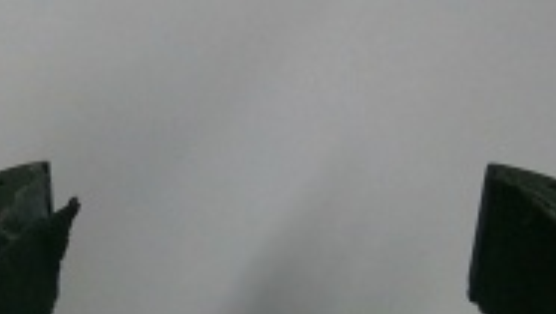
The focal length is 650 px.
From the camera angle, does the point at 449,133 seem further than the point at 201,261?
Yes

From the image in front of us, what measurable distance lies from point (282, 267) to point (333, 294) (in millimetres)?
15

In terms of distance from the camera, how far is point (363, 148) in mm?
197

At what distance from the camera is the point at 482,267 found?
0.328 ft

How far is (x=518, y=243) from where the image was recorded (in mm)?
92

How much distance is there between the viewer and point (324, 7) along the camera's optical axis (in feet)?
0.73

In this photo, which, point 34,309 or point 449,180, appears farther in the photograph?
point 449,180

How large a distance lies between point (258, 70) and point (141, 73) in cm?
3.6

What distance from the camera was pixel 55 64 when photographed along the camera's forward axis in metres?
0.20

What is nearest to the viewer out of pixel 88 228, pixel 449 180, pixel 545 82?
pixel 88 228

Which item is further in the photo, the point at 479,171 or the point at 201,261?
the point at 479,171

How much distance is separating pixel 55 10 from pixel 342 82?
95 mm

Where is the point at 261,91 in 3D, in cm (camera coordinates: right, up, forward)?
(-0.6, 2.0, 20.1)

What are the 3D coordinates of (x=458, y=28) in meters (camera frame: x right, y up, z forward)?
(0.060, 0.043, 0.226)

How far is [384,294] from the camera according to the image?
6.90 inches

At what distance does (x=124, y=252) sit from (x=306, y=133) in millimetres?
65

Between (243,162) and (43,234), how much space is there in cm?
10.4

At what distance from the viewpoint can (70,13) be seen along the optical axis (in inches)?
8.08

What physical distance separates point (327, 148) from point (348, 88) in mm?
23

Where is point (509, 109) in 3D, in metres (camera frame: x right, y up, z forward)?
(0.072, 0.015, 0.212)

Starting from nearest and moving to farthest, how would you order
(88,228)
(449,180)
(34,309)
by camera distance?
1. (34,309)
2. (88,228)
3. (449,180)

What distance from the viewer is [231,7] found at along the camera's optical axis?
0.22 metres

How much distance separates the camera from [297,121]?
19.8cm
